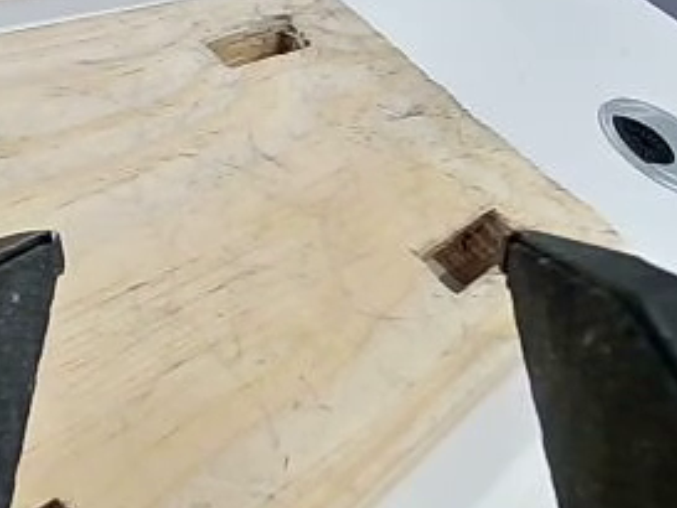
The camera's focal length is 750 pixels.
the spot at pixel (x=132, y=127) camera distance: 0.18 m
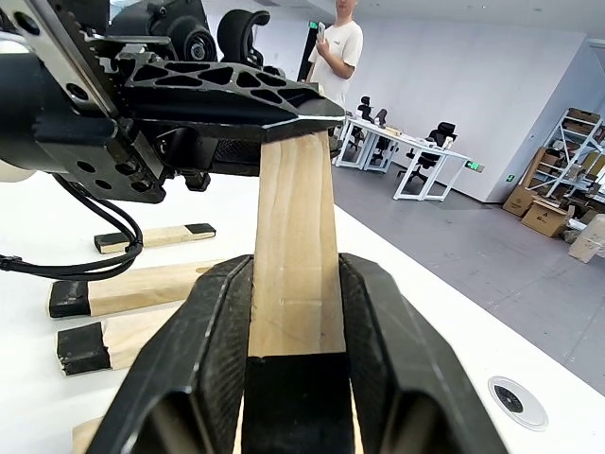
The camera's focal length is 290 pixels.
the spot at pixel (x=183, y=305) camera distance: 0.06 m
